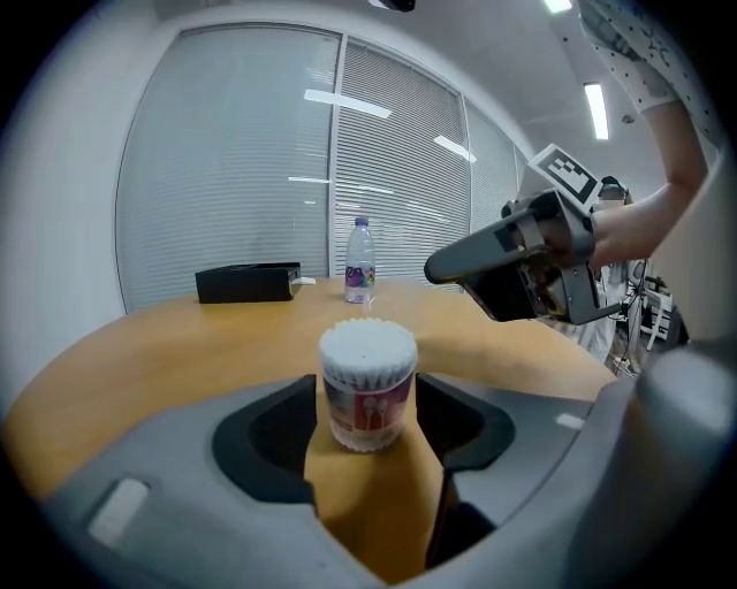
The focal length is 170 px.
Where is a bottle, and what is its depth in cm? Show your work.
Location: (359, 254)
Edge pixels: (346, 260), (374, 260)
Span in the image = 374 - 346 = 28 px
Actual span ≈ 6.5 cm
Depth = focal length × actual span / span in the image = 170 × 6.5 / 28 = 39.5 cm
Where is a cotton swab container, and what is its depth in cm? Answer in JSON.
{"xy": [362, 371], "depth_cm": 7.0}
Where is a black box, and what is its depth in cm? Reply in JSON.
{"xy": [242, 283], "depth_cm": 36.9}
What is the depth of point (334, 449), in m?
0.093
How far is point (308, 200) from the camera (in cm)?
72.3
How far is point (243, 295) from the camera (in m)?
0.376
